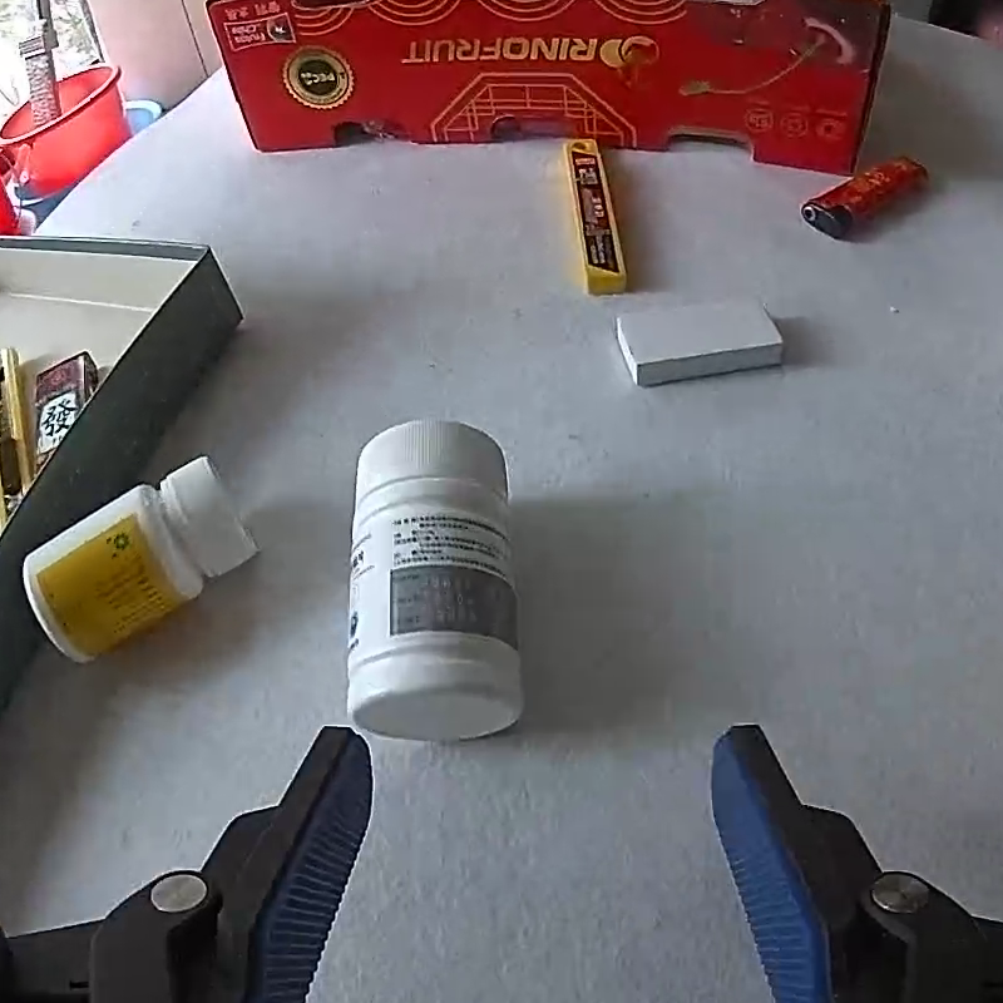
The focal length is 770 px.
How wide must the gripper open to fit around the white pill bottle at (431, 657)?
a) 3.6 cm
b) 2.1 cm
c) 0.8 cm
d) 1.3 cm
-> a
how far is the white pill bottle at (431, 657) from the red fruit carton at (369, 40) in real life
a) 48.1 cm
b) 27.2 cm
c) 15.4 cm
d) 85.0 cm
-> b
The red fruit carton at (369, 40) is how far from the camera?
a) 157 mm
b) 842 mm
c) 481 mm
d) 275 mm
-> d
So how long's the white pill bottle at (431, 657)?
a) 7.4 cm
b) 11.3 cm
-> a
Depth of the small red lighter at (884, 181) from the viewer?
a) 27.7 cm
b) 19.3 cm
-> a
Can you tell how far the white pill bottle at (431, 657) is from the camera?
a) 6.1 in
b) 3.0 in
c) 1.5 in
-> a
